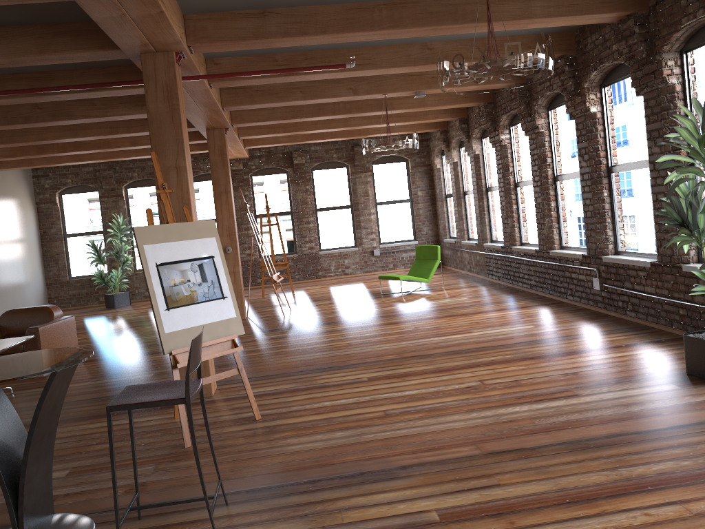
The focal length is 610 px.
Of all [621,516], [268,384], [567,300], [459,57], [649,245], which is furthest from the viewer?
[567,300]

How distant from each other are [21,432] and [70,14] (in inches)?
138

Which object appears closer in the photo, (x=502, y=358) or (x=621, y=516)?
(x=621, y=516)

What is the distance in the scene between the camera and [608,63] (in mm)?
6638

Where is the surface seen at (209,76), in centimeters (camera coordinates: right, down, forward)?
(-145, -162, 619)

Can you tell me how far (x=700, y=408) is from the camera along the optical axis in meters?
3.97

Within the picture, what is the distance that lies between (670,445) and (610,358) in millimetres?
1951

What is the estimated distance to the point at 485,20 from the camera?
18.5 ft

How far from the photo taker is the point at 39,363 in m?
3.01

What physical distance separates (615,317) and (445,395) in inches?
125

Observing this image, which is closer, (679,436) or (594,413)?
(679,436)

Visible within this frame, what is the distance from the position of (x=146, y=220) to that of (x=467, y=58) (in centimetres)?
1196

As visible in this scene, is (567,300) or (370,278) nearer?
(567,300)

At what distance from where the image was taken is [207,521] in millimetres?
3130

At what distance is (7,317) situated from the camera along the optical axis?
25.6ft

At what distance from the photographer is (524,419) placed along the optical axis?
13.5ft

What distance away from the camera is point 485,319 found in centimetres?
768

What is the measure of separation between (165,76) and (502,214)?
671 centimetres

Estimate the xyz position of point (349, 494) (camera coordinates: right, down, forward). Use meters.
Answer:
(-0.02, 1.38, 3.27)

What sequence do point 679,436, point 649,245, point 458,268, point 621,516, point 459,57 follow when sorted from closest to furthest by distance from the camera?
point 621,516, point 679,436, point 459,57, point 649,245, point 458,268

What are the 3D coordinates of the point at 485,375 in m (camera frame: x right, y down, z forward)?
(1.14, 1.19, 5.24)

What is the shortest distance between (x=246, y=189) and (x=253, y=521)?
1194 cm

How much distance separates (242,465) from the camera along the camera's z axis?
382 centimetres
